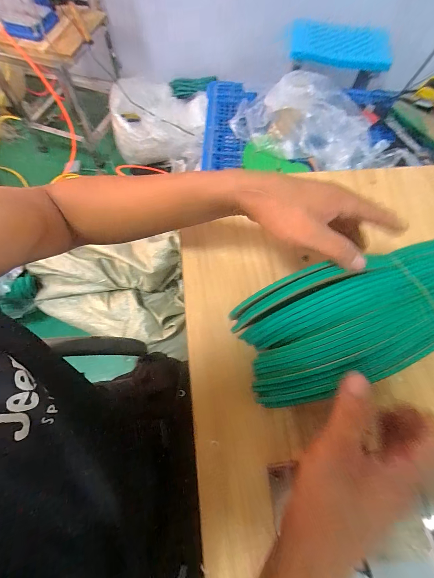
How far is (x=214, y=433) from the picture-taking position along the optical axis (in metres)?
0.263

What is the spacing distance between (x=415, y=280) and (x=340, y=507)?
198 millimetres

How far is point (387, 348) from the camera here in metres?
0.221

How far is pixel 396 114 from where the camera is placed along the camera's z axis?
75.9cm

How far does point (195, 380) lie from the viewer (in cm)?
28.6

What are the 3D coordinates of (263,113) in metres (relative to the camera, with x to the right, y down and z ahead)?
(0.128, -0.488, 0.715)

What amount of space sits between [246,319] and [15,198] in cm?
25.4

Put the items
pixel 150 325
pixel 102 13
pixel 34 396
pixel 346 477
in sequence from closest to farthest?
1. pixel 346 477
2. pixel 34 396
3. pixel 150 325
4. pixel 102 13

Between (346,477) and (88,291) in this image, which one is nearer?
(346,477)

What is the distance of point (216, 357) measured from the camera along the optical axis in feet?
0.973

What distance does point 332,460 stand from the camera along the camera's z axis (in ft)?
0.537

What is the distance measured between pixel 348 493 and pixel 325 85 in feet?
2.877

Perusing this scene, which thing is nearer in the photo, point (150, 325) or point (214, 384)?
point (214, 384)

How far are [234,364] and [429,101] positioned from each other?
3.186 ft

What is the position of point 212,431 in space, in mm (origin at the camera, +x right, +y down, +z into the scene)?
(-5, 146, 263)

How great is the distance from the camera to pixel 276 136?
689 millimetres

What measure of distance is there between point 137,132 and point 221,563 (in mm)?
1593

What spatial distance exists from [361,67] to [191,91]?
0.931 m

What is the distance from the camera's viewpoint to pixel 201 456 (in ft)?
0.837

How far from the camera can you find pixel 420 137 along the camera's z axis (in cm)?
74.3

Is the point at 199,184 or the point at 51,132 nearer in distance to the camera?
the point at 199,184

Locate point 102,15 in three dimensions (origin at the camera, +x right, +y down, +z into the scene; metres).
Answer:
(-0.521, -1.250, 1.176)

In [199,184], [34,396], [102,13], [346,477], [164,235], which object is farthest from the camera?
[102,13]
